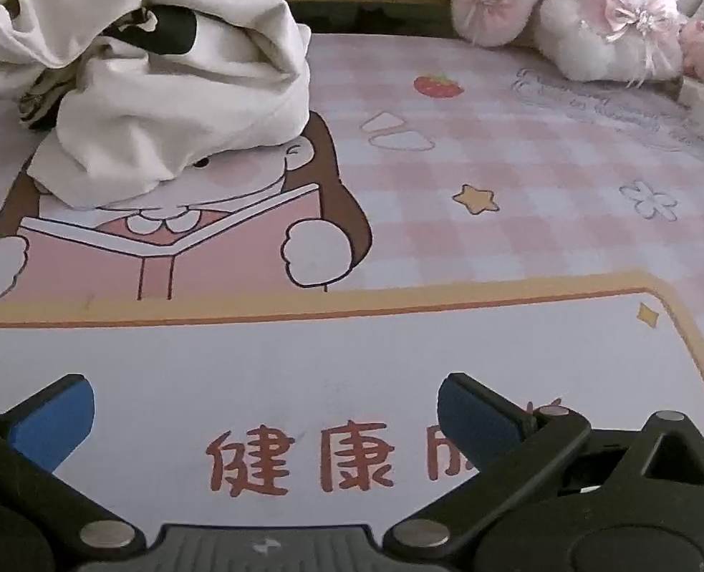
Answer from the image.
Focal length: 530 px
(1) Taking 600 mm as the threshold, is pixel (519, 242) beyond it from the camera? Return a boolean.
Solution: false
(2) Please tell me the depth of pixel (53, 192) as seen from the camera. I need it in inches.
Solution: Approximately 9.9 in.
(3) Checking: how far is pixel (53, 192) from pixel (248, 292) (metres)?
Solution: Around 0.131 m, point to point.
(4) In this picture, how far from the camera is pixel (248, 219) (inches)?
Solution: 9.9 in.
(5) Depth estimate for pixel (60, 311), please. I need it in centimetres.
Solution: I'd say 20.1 cm.
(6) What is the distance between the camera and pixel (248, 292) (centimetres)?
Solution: It's about 21.9 cm away.
